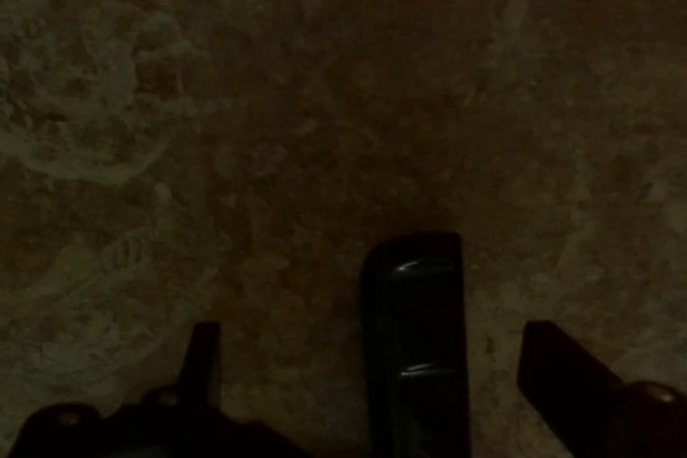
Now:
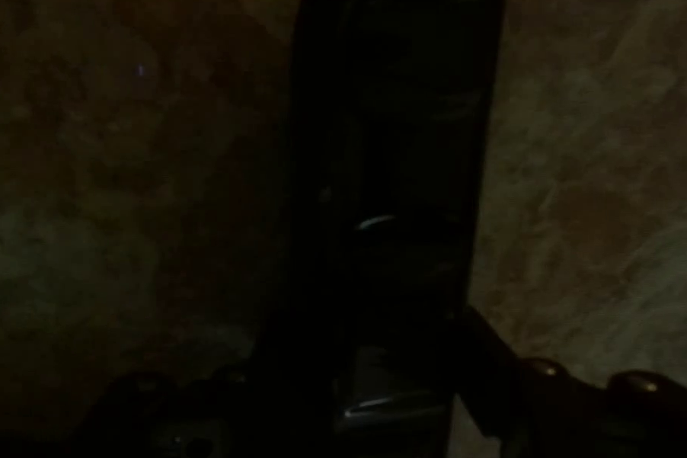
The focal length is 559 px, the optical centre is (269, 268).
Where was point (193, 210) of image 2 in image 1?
[330, 373]
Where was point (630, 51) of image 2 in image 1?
[568, 260]
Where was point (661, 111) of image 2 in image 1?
[599, 288]
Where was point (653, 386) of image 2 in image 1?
on the gripper
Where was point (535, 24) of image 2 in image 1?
[506, 256]
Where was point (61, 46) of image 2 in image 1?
[257, 302]
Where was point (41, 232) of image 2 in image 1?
[252, 392]
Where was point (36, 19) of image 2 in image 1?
[245, 292]
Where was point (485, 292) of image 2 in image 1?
[512, 402]
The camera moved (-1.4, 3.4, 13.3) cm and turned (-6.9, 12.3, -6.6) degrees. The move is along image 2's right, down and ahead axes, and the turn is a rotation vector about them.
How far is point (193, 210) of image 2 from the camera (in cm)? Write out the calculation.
Match in image 1: (330, 373)
Lens distortion: small
Corrected for the turn = (330, 373) rotated by (6.9, -12.3, 6.6) degrees = (201, 304)
Disparity in y = 304 - 210 = 94 px
Pixels from centre = 304 - 268 = 36 px
Depth = (focal length * move down - pixels from centre * move ahead) / disparity = (559 * 3.4 - 36 * 13.3) / 94 = (1900.6 - 478.8) / 94 = 1421.8 / 94 = 15.1 cm
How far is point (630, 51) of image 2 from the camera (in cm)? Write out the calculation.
Match in image 1: (568, 260)
Lens distortion: small
Corrected for the turn = (568, 260) rotated by (6.9, -12.3, 6.6) degrees = (432, 221)
Disparity in x = 432 - 630 = -198 px
Pixels from centre = 432 - 269 = 163 px
Depth = (focal length * move right - pixels from centre * move ahead) / disparity = (559 * (-1.4) - 163 * 13.3) / (-198) = (-782.6 - 2167.9) / (-198) = -2950.5 / (-198) = 14.9 cm
